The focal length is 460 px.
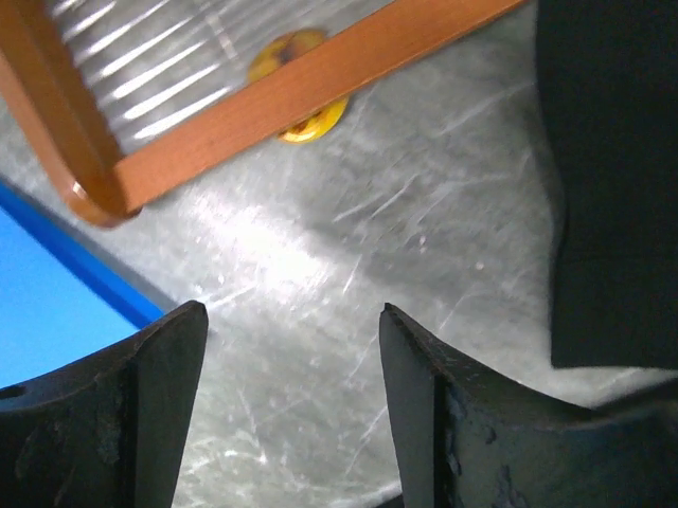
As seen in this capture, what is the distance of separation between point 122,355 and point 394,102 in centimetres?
14.1

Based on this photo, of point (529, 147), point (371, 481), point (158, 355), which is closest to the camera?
point (158, 355)

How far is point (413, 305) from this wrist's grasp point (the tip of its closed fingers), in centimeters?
7.8

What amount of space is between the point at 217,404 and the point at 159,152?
136 millimetres

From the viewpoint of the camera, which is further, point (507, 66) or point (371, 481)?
point (371, 481)

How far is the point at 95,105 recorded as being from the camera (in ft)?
0.65

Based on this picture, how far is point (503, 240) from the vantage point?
195 millimetres

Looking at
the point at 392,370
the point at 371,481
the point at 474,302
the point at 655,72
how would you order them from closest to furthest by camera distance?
the point at 392,370, the point at 655,72, the point at 474,302, the point at 371,481

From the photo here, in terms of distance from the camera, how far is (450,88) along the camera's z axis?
18.2 cm

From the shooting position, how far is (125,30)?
19.1 centimetres

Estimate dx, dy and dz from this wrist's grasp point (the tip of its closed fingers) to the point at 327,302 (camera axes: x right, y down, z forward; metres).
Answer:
(0.010, 0.004, 0.066)

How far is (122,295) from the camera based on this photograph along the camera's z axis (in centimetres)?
22.1

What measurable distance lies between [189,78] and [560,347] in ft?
0.65

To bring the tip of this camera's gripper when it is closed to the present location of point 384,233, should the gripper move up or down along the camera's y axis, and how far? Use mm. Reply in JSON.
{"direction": "up", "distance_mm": 27}

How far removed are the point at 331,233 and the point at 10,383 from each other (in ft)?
0.65

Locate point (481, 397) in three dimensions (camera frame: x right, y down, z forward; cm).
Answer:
(2.3, 2.3, 7.6)

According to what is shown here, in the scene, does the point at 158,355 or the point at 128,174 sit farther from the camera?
the point at 128,174

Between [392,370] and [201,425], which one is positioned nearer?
[392,370]

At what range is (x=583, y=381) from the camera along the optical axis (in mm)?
207

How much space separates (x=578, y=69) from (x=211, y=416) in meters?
0.23

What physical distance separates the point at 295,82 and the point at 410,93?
48mm

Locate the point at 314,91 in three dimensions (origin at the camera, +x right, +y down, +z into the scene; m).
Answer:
(-0.009, -0.059, 0.166)

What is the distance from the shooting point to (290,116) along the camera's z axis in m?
0.17

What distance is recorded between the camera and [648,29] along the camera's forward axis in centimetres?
15.2

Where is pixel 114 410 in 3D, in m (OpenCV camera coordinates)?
(-0.039, 0.027, 0.076)

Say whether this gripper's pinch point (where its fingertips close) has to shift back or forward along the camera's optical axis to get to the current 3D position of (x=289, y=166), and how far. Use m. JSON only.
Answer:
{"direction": "forward", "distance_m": 0.051}

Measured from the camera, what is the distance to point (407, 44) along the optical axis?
0.16 m
